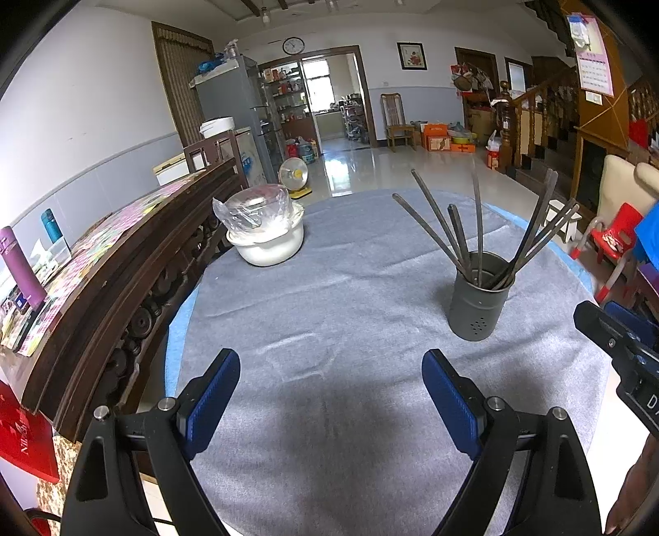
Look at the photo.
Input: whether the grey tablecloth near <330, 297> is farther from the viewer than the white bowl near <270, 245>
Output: No
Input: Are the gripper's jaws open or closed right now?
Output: The gripper jaws are open.
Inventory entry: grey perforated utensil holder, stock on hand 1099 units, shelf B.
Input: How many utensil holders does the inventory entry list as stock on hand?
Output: 1099 units
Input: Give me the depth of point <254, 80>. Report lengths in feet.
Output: ~7.2 ft
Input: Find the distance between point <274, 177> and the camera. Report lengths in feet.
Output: ~8.9 ft
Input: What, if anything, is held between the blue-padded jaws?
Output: Nothing at all
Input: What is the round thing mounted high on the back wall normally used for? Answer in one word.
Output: Timekeeping
